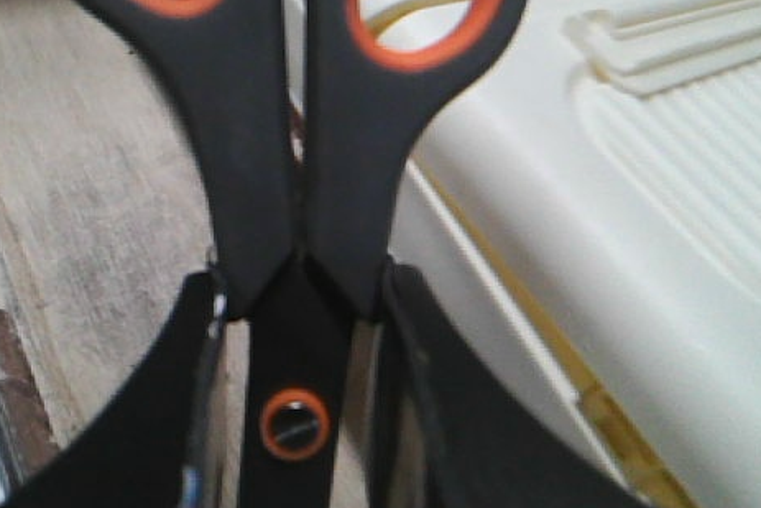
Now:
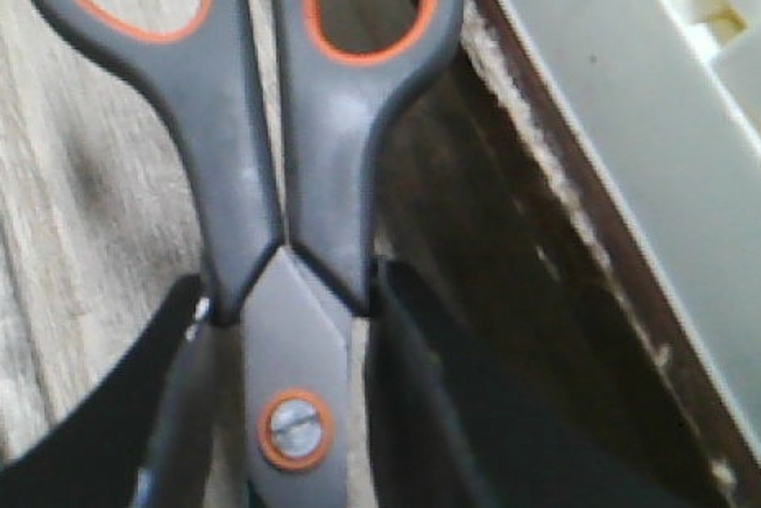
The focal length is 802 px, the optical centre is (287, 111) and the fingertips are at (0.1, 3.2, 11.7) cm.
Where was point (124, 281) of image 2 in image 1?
[71, 284]
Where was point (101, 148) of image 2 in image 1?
[50, 201]
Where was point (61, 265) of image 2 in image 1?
[29, 276]
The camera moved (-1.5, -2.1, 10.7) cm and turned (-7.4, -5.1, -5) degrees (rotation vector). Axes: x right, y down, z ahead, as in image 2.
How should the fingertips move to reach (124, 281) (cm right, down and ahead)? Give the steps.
In image 1: (71, 284)
Lens distortion: small
Corrected for the turn = (71, 284) rotated by (7.4, 5.1, 5) degrees = (140, 160)
Disparity in y = 160 − 281 = -121 px
Pixels from centre = 160 − 111 = 49 px
Depth = (focal length × move down − pixels from centre × move ahead) ÷ disparity = (802 × (-2.1) − 49 × 10.7) ÷ (-121) = (-1684.2 − 524.3) ÷ (-121) = -2208.5 ÷ (-121) = 18.3 cm
Right of the camera = (x − centre x) × depth ÷ focal length = (124 − 287) × 18.3 ÷ 802 = -3.7 cm
Down from the camera = (y − centre y) × depth ÷ focal length = (281 − 111) × 18.3 ÷ 802 = 3.9 cm
From the fingertips = (right, down, depth) − fingertips = (-3.7, 3.9, 18.3) − (0.1, 3.2, 11.7) = (-3.8, 0.7, 6.6) cm
Between the fingers? no
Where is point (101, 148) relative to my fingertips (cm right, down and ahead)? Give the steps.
In image 1: (50, 201)
Lens distortion: small
Corrected for the turn = (50, 201) rotated by (7.4, 5.1, 5) degrees = (124, 79)
Disparity in y = 79 − 148 = -69 px
Pixels from centre = 79 − 111 = -32 px
Depth = (focal length × move down − pixels from centre × move ahead) ÷ disparity = (802 × (-2.1) − (-32) × 10.7) ÷ (-69) = (-1684.2 − (-342.4)) ÷ (-69) = -1341.8 ÷ (-69) = 19.4 cm
Right of the camera = (x − centre x) × depth ÷ focal length = (101 − 287) × 19.4 ÷ 802 = -4.5 cm
Down from the camera = (y − centre y) × depth ÷ focal length = (148 − 111) × 19.4 ÷ 802 = 0.9 cm
From the fingertips = (right, down, depth) − fingertips = (-4.5, 0.9, 19.4) − (0.1, 3.2, 11.7) = (-4.6, -2.3, 7.7) cm
Between the fingers? no
